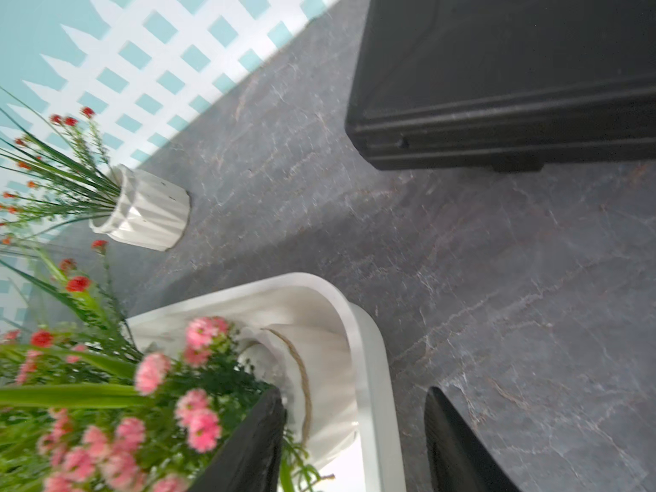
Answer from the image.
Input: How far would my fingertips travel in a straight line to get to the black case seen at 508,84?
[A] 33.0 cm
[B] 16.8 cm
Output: B
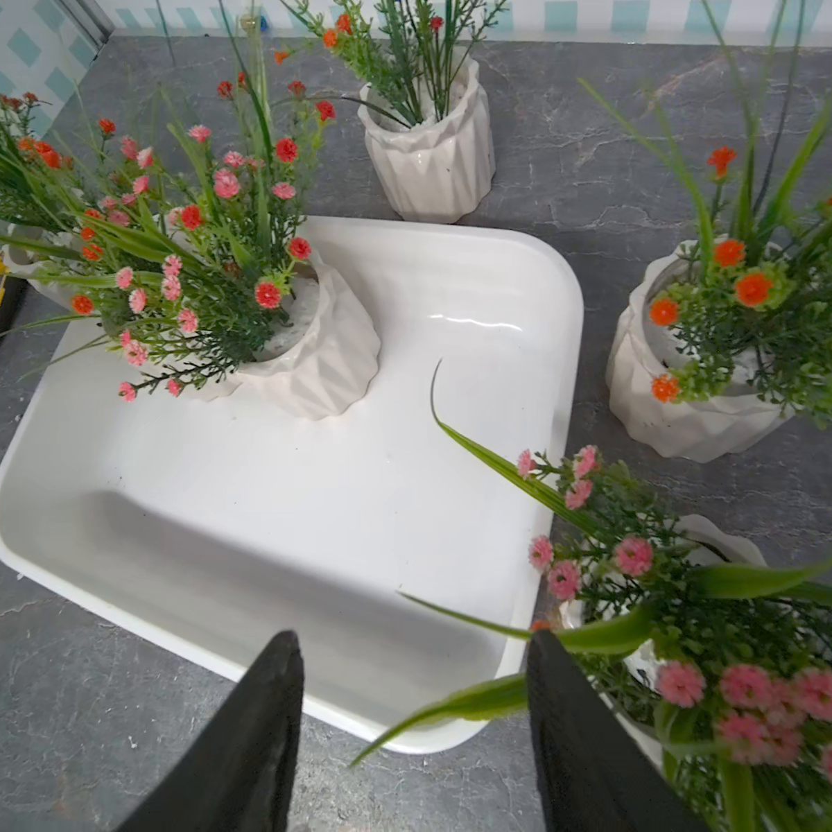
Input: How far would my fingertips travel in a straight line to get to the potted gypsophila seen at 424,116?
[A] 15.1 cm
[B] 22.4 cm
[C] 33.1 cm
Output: C
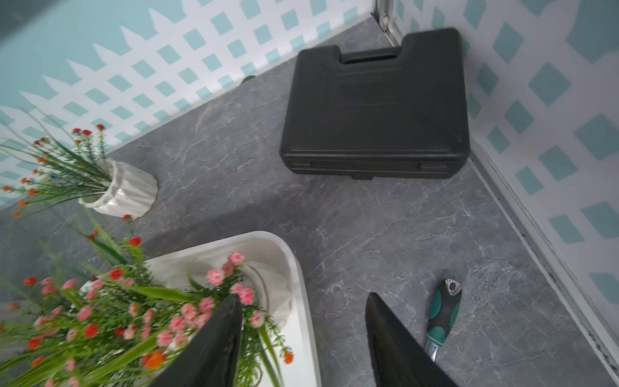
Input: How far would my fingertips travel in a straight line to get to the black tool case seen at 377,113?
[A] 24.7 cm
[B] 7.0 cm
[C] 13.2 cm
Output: A
